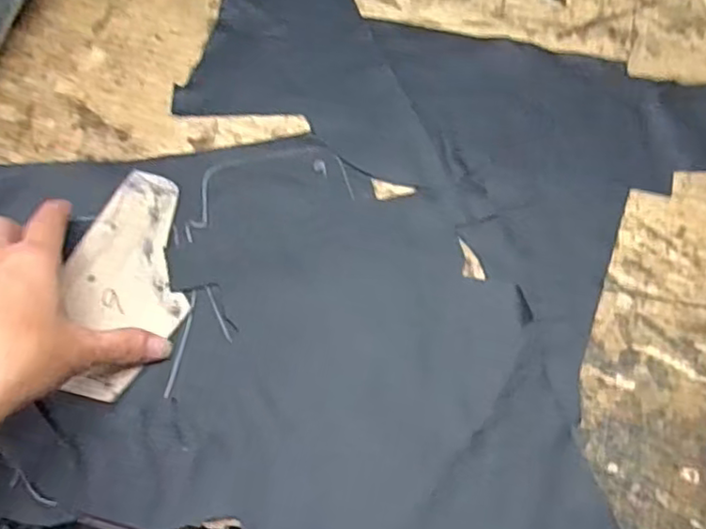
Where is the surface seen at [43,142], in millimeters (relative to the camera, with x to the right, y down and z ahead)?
(-202, -80, 428)

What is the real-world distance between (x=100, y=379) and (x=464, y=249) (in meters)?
0.22

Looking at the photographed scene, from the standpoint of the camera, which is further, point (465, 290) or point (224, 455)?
point (465, 290)

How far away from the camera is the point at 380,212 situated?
413mm

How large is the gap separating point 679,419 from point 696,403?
0.047ft

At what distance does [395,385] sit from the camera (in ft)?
1.22

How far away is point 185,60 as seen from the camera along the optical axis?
45.6 cm

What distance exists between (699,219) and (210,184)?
314mm

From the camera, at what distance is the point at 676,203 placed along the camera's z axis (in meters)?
0.42

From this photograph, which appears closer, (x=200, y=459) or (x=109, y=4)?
(x=200, y=459)

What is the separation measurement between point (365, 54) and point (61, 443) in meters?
0.32

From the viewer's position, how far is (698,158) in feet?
1.42

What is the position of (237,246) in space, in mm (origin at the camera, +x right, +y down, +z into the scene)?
(-70, -11, 400)

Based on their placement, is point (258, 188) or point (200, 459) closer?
point (200, 459)

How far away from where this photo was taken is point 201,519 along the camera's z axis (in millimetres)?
341

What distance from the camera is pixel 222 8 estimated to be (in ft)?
1.55

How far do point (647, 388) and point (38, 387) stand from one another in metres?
0.32

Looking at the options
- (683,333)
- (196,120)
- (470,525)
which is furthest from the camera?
(196,120)

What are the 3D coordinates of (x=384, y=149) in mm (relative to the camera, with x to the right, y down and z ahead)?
(21, -76, 433)

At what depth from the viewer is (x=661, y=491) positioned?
0.35m

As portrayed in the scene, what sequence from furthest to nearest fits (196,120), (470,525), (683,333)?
1. (196,120)
2. (683,333)
3. (470,525)

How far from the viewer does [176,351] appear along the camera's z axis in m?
0.37

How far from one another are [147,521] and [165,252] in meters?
0.15
